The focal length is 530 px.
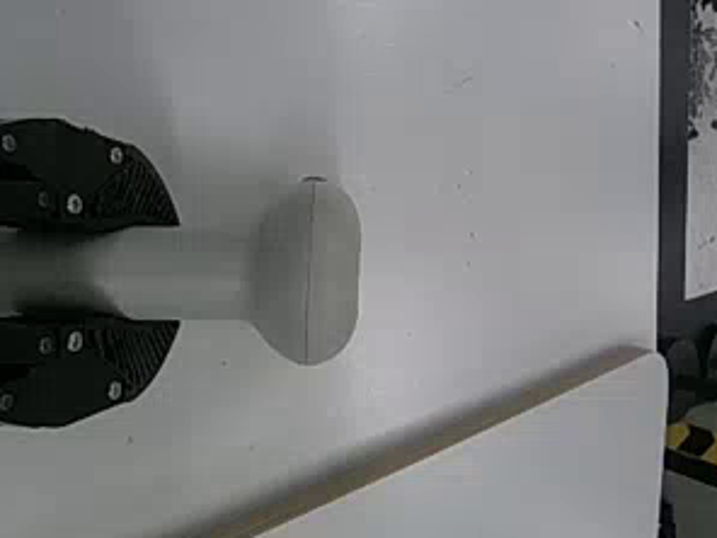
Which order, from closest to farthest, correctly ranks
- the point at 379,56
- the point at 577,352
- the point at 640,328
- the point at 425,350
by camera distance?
1. the point at 379,56
2. the point at 425,350
3. the point at 577,352
4. the point at 640,328

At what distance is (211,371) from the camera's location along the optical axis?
22.9cm

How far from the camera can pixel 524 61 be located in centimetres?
32.8

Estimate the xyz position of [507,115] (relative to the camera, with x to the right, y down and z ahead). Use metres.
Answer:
(0.091, -0.094, 0.323)

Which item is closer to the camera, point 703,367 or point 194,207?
point 194,207

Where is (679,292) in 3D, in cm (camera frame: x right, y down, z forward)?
(123.0, 8.9, 204.0)

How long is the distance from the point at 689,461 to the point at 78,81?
4.808 ft

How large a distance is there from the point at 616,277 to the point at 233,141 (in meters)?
0.313

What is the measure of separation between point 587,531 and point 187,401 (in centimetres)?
31.3

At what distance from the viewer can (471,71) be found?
0.994 feet

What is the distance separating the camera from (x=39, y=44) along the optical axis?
0.184 metres

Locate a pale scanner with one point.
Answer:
(308,272)

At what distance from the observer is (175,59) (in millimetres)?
211

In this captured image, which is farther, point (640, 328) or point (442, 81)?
point (640, 328)

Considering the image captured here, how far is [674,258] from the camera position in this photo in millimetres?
1994

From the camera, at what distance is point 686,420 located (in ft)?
6.684

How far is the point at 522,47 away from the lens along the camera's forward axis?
32.6 centimetres

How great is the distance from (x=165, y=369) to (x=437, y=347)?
0.500ft
